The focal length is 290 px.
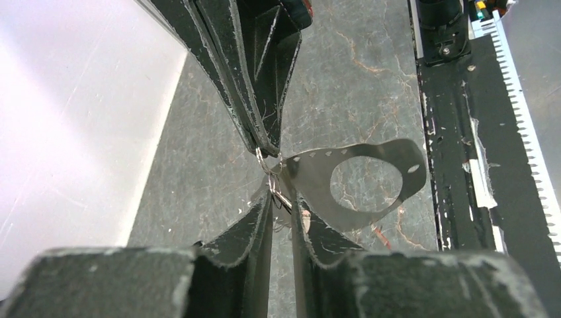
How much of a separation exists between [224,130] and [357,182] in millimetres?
372

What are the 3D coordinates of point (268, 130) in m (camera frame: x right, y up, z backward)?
(-0.008, 0.014, -0.143)

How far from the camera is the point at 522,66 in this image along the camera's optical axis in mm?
419

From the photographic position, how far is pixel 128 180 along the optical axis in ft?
2.558

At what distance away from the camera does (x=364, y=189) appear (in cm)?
46.4

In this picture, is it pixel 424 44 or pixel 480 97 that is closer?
pixel 480 97

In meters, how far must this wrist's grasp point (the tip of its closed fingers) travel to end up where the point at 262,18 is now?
0.096

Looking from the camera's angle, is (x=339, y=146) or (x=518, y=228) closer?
(x=518, y=228)

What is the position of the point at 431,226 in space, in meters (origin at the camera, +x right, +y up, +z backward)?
(0.203, -0.092, -0.394)

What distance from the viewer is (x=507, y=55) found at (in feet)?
1.435

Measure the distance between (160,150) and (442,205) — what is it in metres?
0.721

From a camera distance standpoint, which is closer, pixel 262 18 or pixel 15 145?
pixel 262 18

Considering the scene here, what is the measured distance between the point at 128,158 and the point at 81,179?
131mm

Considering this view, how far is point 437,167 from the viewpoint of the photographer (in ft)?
1.383

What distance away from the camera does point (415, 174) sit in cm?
45.6

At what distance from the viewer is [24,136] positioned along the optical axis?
60.5 centimetres

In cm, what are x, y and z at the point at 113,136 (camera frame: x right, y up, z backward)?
(-46.0, 6.4, -76.2)

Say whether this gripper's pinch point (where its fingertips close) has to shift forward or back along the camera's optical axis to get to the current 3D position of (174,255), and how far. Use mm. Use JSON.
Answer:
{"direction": "back", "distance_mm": 116}

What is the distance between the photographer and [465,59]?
0.464m

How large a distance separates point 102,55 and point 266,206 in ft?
2.831

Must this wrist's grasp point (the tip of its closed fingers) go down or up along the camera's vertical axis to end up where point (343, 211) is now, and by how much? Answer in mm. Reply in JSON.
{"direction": "down", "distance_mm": 65}

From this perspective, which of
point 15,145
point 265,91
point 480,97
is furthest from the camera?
point 15,145

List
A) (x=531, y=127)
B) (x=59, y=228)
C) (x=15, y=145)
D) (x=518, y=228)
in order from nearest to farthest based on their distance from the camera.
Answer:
(x=518, y=228), (x=531, y=127), (x=15, y=145), (x=59, y=228)

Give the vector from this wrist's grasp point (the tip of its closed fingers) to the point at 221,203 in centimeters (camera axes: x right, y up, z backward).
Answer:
(-13.3, -7.3, -46.2)

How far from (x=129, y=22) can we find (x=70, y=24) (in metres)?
0.172

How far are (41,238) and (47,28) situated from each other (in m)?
0.484

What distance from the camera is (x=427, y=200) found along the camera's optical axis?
1.346 ft
